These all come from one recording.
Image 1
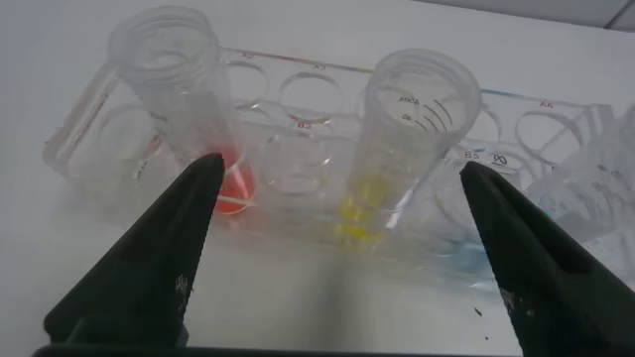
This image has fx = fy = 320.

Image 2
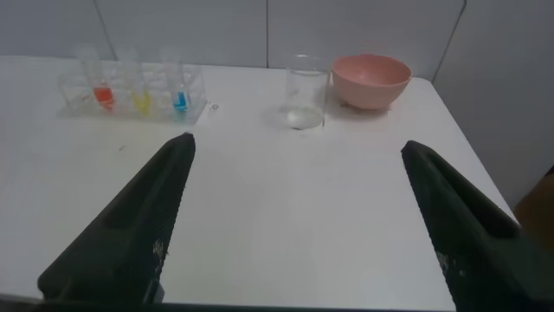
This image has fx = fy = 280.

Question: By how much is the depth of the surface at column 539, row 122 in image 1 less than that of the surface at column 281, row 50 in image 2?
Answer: 42.8 cm

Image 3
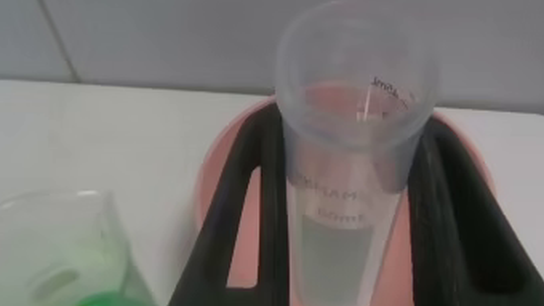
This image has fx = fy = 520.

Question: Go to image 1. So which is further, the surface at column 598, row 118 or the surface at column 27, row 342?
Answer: the surface at column 598, row 118

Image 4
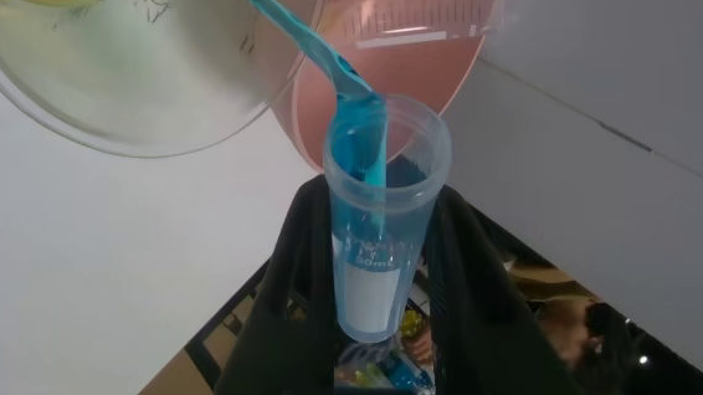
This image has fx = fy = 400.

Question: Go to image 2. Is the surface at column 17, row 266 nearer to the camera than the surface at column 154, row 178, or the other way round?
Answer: the surface at column 154, row 178

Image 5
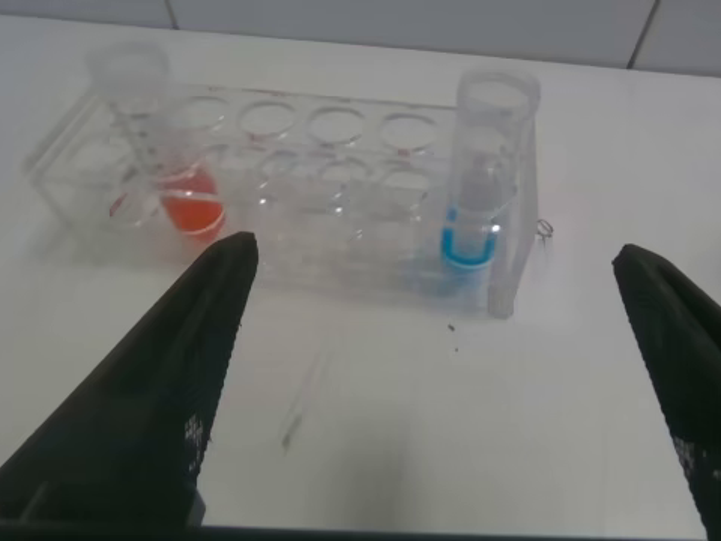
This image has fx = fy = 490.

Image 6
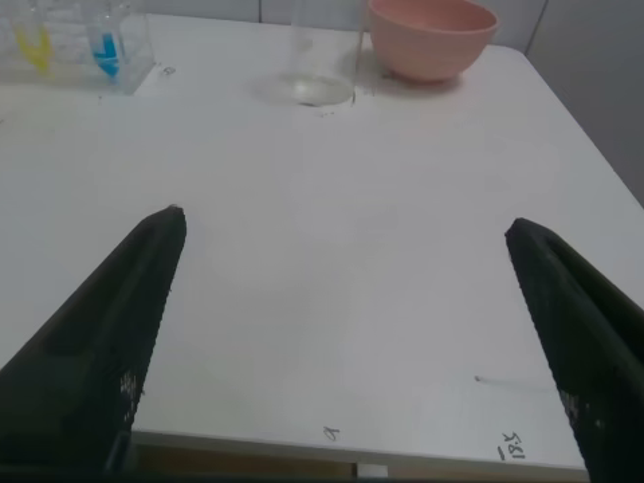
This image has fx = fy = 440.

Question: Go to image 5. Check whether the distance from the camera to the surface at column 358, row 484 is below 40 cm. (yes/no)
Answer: yes

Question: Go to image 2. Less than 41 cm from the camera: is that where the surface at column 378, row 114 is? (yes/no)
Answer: no

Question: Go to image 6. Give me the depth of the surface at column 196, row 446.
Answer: roughly 21.1 cm

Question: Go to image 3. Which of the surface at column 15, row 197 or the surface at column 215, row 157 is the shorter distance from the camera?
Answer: the surface at column 215, row 157

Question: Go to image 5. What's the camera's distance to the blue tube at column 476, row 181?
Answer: roughly 20.5 cm

